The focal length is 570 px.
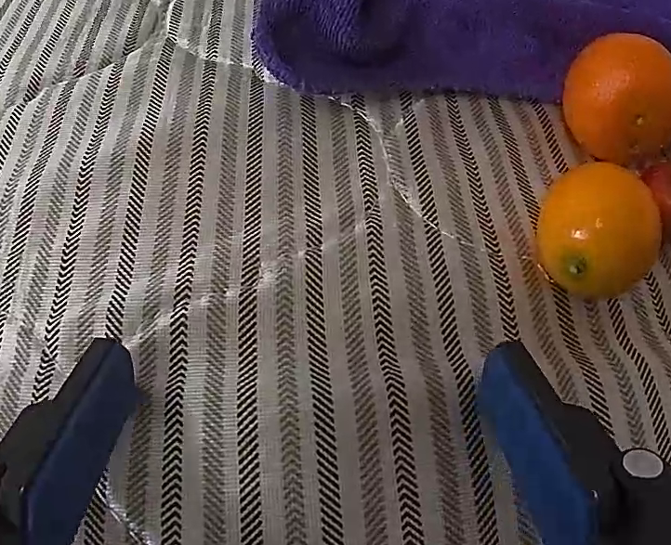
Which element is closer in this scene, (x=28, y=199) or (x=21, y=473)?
(x=21, y=473)

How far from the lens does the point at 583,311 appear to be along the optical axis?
140mm

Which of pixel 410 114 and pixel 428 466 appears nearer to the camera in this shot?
pixel 428 466

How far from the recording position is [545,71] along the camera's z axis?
0.552 feet

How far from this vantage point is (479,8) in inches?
5.99

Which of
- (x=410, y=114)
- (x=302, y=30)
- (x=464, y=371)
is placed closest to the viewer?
(x=464, y=371)

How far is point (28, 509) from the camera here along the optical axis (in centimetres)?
6.6

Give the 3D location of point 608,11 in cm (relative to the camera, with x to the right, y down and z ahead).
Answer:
(8.9, -8.0, 15.4)

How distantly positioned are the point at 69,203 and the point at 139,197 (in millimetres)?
20

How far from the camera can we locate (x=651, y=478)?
7.3 cm

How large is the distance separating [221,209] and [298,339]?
42 mm

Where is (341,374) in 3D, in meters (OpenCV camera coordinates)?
(0.001, 0.023, 0.126)

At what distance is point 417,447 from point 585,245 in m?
0.060

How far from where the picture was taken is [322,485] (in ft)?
0.368

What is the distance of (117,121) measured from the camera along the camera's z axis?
0.160m

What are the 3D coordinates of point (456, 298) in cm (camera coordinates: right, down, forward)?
(3.0, 0.7, 13.9)

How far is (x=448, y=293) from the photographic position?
5.50 inches

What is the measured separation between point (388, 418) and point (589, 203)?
0.222 feet

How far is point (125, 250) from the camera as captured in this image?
13.8cm

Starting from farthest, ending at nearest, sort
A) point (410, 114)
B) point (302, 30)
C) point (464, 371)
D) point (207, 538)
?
point (410, 114), point (302, 30), point (464, 371), point (207, 538)

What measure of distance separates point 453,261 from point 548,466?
6.9 centimetres

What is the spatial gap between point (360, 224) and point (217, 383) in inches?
2.19
